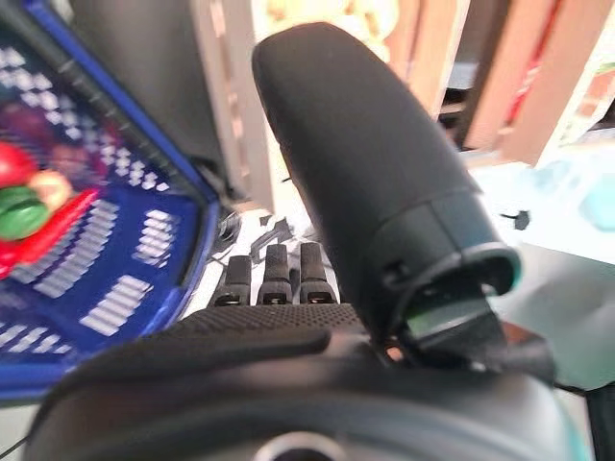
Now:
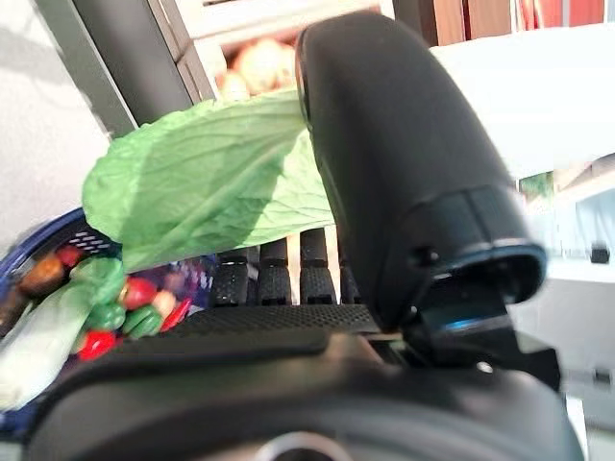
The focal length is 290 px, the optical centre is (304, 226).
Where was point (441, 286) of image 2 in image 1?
on the gripper
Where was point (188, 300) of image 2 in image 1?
[93, 191]
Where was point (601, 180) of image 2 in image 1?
[610, 147]
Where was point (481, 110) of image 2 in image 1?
out of view
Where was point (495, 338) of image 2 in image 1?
on the gripper
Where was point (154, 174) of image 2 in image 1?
out of view
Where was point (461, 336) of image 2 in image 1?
on the gripper
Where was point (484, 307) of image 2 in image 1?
on the gripper
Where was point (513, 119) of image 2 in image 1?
out of view
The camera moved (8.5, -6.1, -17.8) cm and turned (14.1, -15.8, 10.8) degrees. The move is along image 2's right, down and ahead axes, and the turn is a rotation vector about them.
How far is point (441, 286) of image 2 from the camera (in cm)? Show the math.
Match in image 1: it moves with the camera, so can't triangulate
Depth ≈ 5.1 cm
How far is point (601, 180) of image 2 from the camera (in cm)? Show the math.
Match in image 1: (610, 147)
Lens distortion: small
Without the rotation = (610, 147) rotated by (-14.1, 15.8, -10.8) degrees = (789, 119)
Shift in x = 789 - 601 = 188 px
Pixels from centre = 789 - 304 = 485 px
Depth = (focal length × move right - pixels from centre × move ahead) / shift = (290 × 8.5 - 485 × (-17.8)) / 188 = (2465 - (-8633)) / 188 = 11098 / 188 = 59.0 cm
